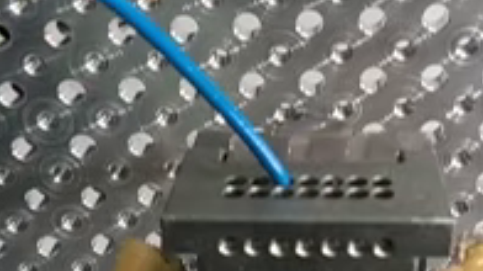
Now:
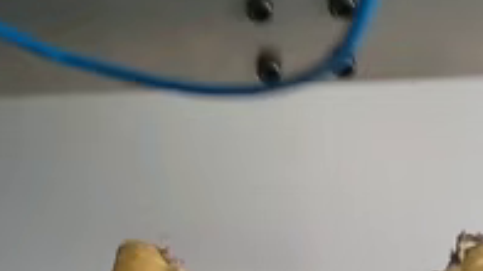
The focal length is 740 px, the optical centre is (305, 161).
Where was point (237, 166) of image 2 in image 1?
out of view
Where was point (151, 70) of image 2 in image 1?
out of view
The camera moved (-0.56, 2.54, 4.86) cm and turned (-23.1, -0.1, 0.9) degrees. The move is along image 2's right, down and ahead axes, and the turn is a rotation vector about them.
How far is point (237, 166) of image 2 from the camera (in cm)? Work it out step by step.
In image 1: out of view, so can't triangulate
Depth by eye ≈ 54.8 cm
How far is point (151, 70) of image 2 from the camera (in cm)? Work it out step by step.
In image 1: out of view, so can't triangulate
Depth by eye ≈ 29.8 cm
